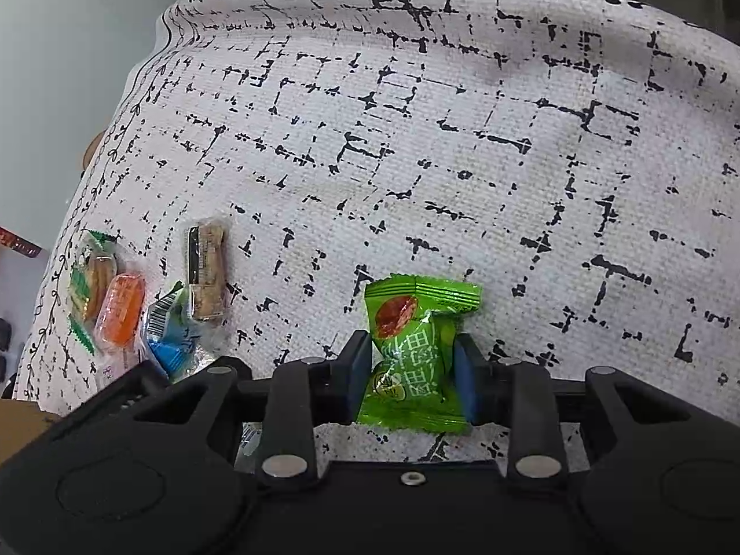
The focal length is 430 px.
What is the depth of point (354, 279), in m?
0.182
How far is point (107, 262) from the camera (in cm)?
24.4
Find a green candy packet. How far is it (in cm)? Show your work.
Location: (411, 311)
Edges: (408, 427), (424, 277)
Apparent size = sqrt((424 - 408)^2 + (427 - 277)^2) = 151 px
True size: about 5.0 cm
Distance = focal length * true size / apparent size = 430 * 5.0 / 151 = 14.2 cm
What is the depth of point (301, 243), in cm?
19.8
